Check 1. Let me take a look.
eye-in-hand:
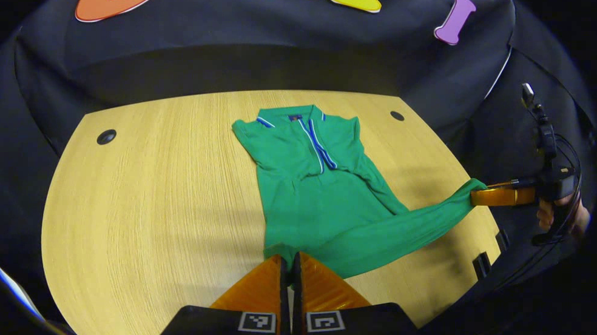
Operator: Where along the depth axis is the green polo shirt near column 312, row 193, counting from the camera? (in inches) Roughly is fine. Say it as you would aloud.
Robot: Eleven inches
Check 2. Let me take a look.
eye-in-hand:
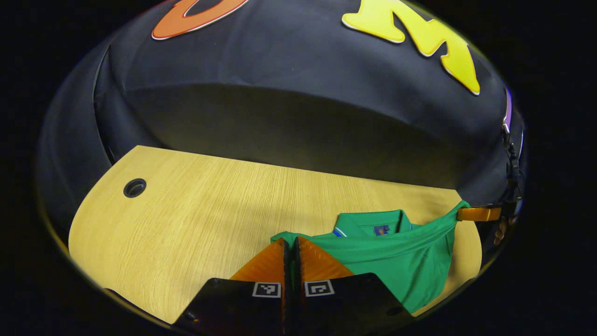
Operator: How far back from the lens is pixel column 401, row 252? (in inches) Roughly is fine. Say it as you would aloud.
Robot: Six inches
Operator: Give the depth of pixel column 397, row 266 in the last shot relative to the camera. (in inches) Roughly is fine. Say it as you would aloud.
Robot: Five inches
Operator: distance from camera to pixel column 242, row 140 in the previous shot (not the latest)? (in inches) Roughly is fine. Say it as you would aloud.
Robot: Twelve inches
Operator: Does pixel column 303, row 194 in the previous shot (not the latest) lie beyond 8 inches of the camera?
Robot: Yes
